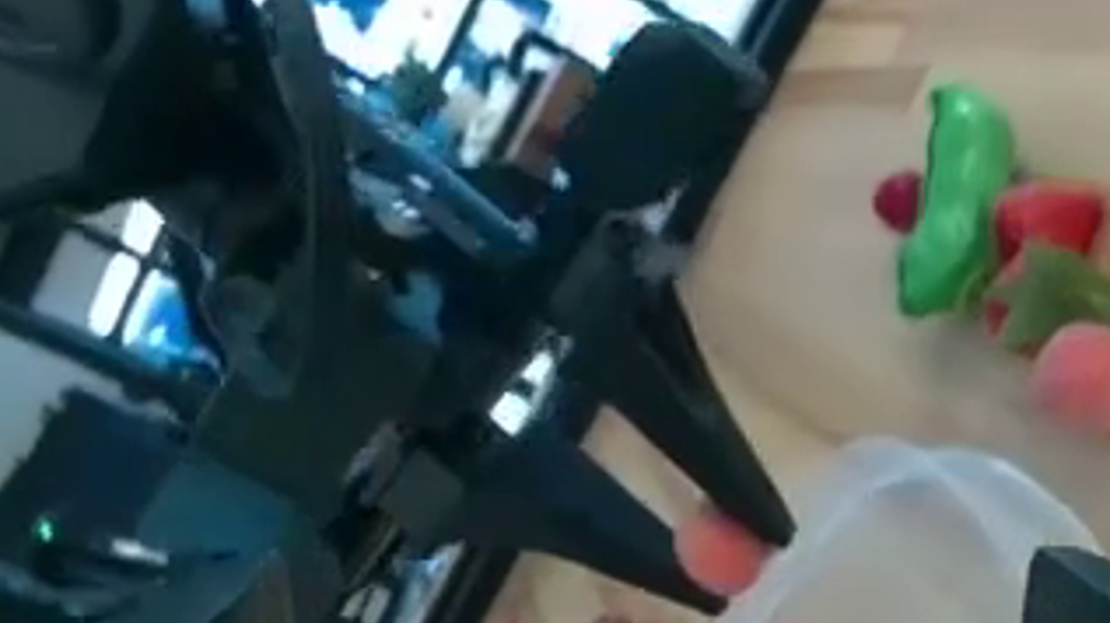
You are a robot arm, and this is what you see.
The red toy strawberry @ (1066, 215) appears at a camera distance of 13.8 in.
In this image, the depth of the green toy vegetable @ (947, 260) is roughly 15.2 in.
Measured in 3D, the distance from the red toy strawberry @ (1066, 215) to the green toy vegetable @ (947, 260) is 1.8 in.
